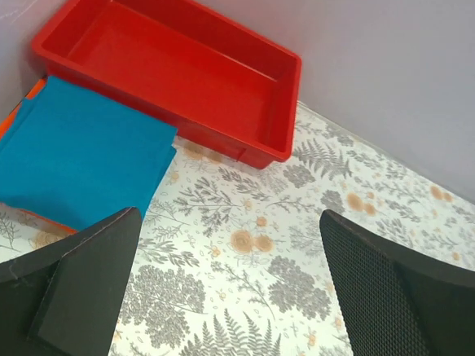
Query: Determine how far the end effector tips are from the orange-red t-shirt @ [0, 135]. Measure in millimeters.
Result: 430 mm
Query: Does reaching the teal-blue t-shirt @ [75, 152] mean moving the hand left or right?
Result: Left
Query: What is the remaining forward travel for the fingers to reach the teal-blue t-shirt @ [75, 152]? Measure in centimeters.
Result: 21.9 cm
